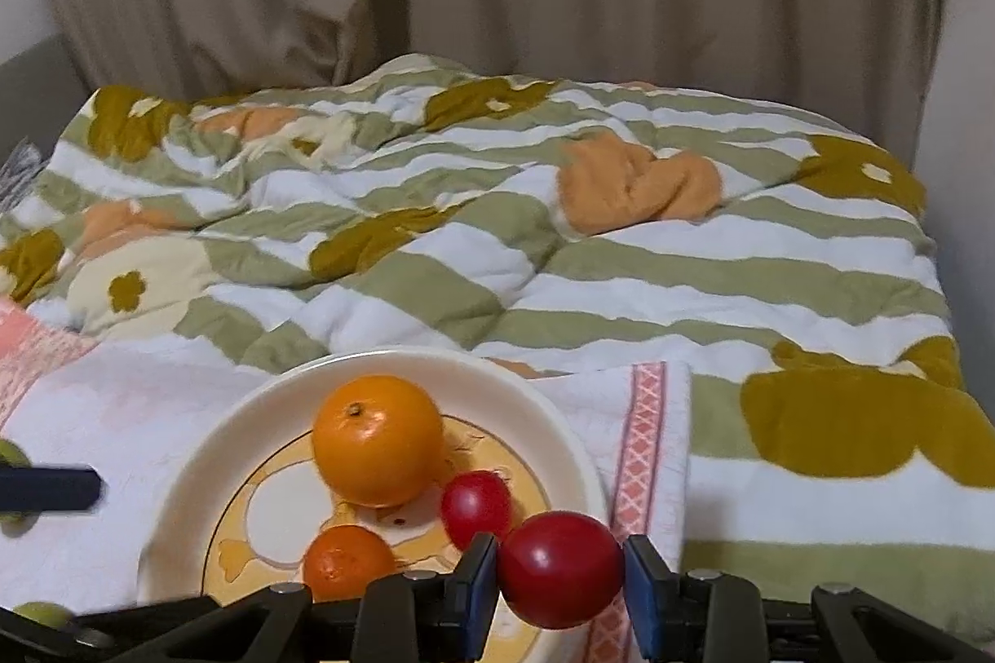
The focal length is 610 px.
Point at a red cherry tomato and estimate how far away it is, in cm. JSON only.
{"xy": [559, 566], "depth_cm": 13.2}
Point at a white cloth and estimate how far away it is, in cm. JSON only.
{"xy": [124, 412], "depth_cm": 32.2}
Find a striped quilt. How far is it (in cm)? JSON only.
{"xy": [546, 227], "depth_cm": 70.4}
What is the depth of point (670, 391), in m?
0.311
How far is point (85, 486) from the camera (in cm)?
18.4
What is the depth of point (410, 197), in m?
0.797
